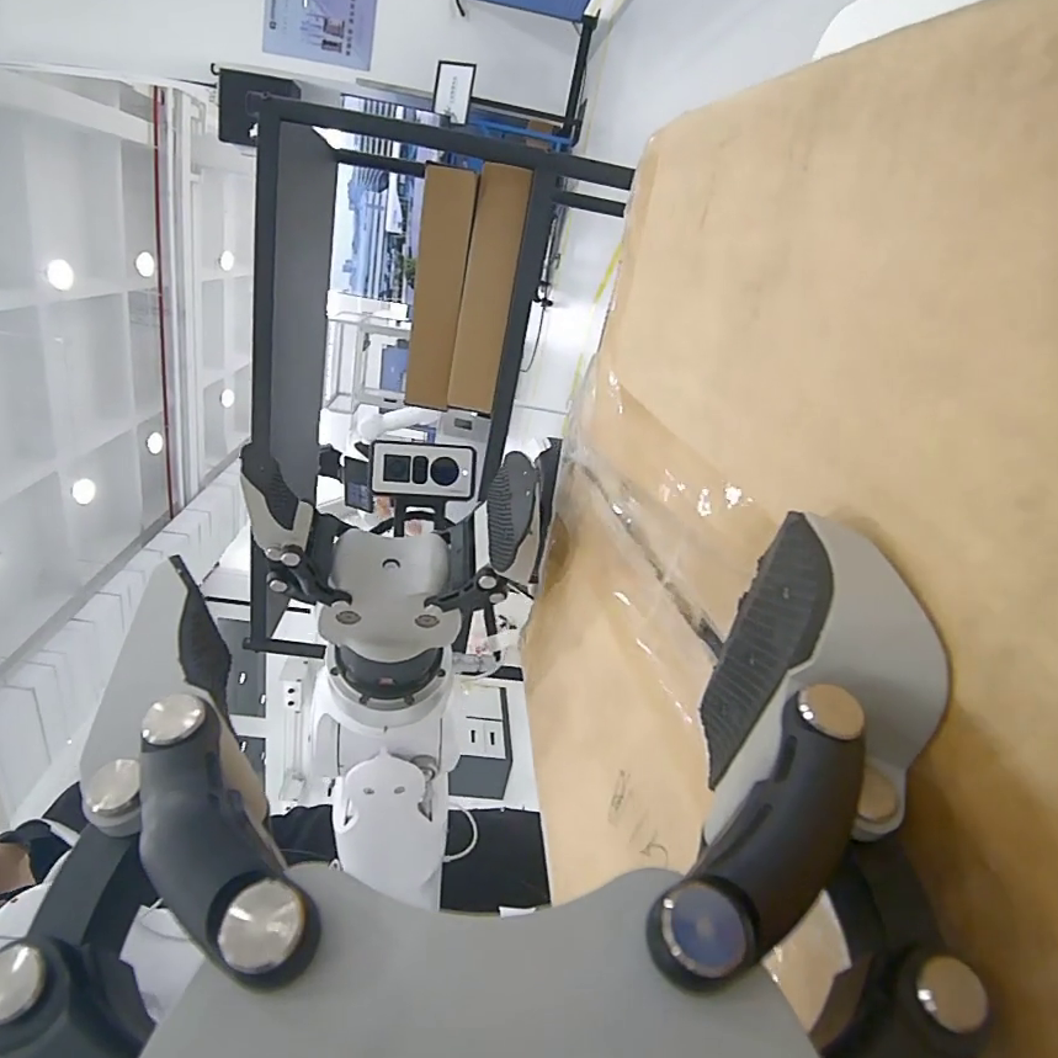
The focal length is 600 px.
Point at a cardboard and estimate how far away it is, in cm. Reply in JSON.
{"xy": [451, 186], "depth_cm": 70.5}
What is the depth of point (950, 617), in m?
0.08
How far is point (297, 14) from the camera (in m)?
3.17
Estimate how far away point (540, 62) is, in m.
3.33
